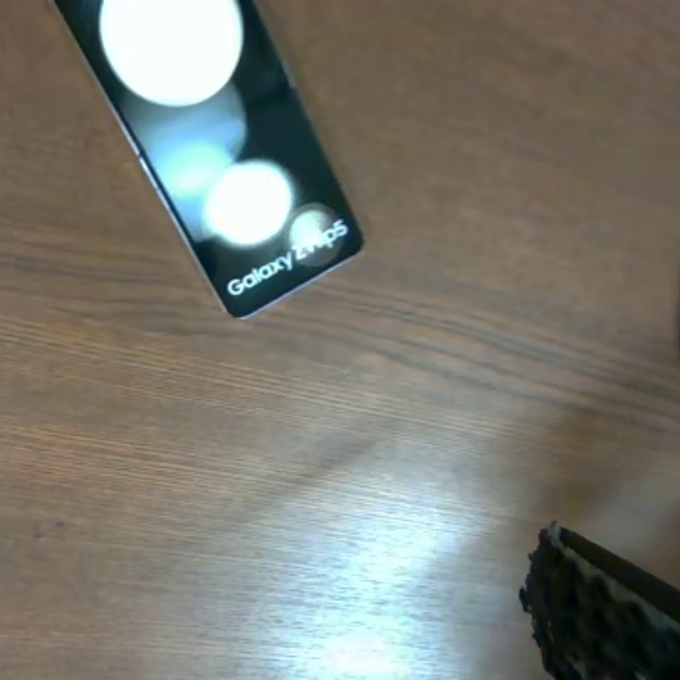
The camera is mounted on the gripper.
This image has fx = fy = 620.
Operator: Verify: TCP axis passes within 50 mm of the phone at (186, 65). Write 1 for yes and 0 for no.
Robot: 0
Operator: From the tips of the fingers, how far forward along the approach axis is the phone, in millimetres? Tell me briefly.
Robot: 202 mm.
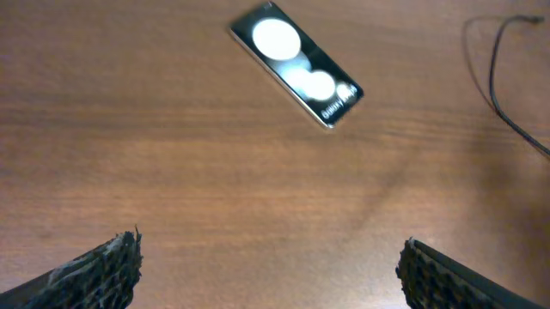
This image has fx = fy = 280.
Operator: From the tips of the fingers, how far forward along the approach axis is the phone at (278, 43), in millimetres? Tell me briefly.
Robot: 280 mm.
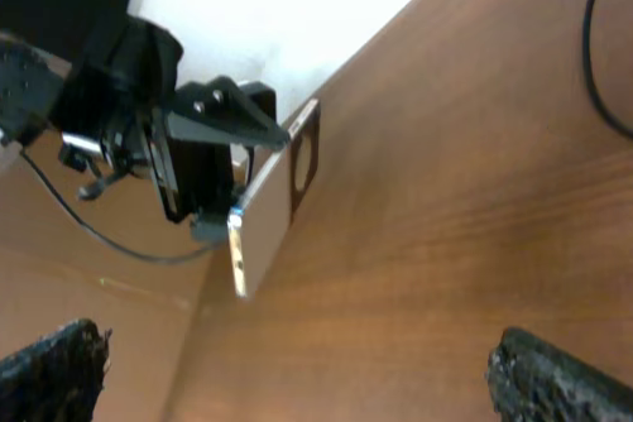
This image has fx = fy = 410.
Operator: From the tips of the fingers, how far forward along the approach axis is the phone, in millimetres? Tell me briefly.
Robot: 150 mm.
